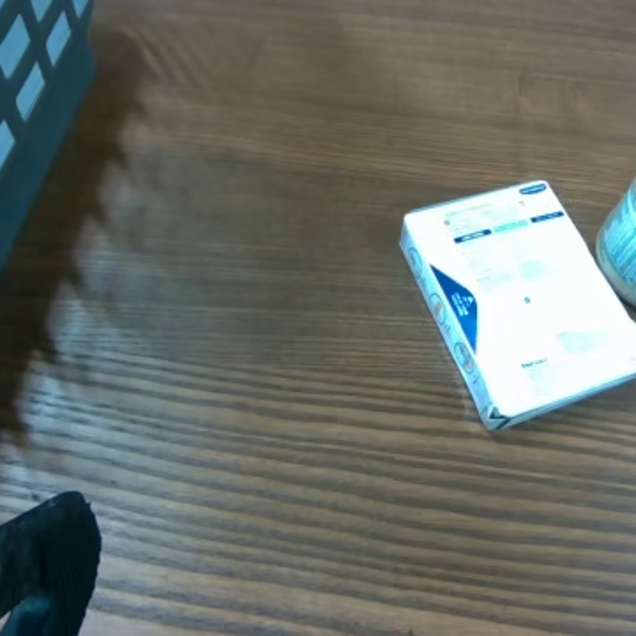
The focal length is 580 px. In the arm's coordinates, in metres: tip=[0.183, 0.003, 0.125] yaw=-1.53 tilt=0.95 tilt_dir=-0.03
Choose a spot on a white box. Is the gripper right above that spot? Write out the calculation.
White box: pixel (545, 341)
Spot straight below the gripper: (354, 581)
Offset right in the image ≈ 0.077 m
Offset up in the image ≈ 0.095 m
Image right, in the arm's axes = (cos(yaw), sin(yaw)) = (cos(-1.53), sin(-1.53)) = (0.041, -0.999)
Image up, in the arm's axes = (-sin(yaw), cos(yaw)) = (0.999, 0.041)
Move = offset right × image right + offset up × image up = 0.077 × (0.041, -0.999) + 0.095 × (0.999, 0.041) = (0.098, -0.073) m
Goal = tip + move = (0.183, 0.003) + (0.098, -0.073) = (0.281, -0.070) m
Length of the move = √(0.098² + (-0.073)²) = 0.122 m
Lined up (within 0.02 m)? 0.122 ≥ 0.02, so no
